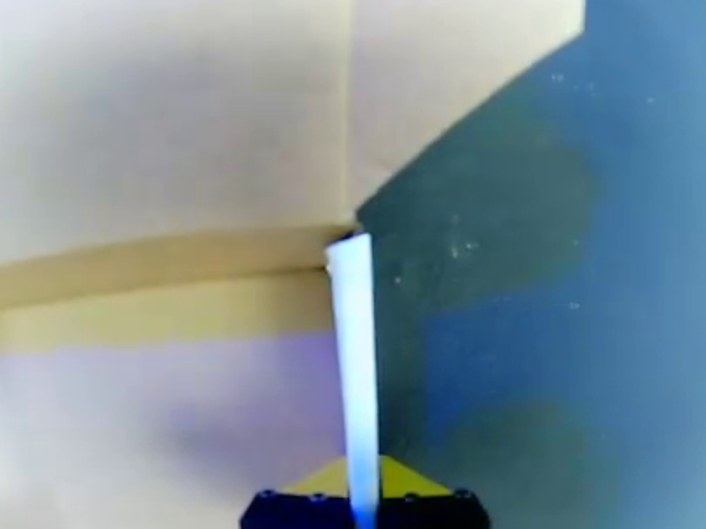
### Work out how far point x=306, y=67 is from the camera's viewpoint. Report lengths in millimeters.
The depth is 105 mm.

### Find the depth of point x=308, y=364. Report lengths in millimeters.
That's 97 mm.

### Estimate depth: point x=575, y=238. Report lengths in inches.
Looks like 4.4 in.

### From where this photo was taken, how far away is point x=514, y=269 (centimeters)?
Its depth is about 10.7 cm.

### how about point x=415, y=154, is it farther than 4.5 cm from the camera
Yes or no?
yes

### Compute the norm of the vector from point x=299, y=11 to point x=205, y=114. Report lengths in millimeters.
Around 51 mm.

